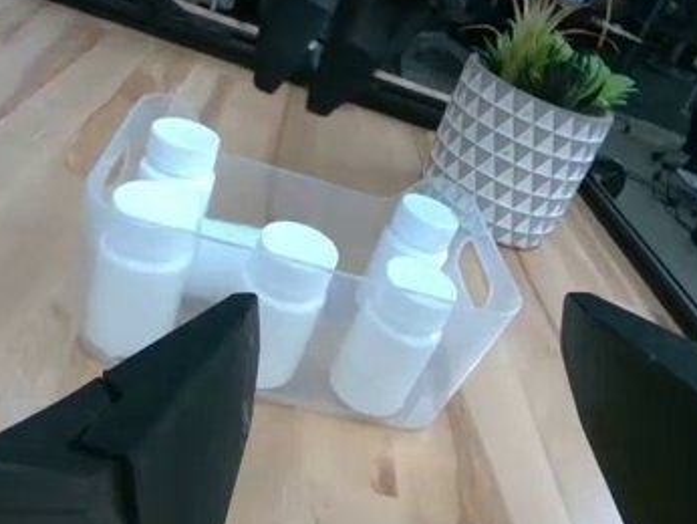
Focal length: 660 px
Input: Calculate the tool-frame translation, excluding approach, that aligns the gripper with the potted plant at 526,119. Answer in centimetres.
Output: right: 11.4 cm, down: 5.0 cm
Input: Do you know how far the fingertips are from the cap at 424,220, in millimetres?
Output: approx. 216 mm
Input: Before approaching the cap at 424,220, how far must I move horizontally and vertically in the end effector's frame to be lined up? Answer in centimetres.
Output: right: 1.9 cm, down: 5.9 cm
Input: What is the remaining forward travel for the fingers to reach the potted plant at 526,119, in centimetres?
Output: approx. 40.1 cm
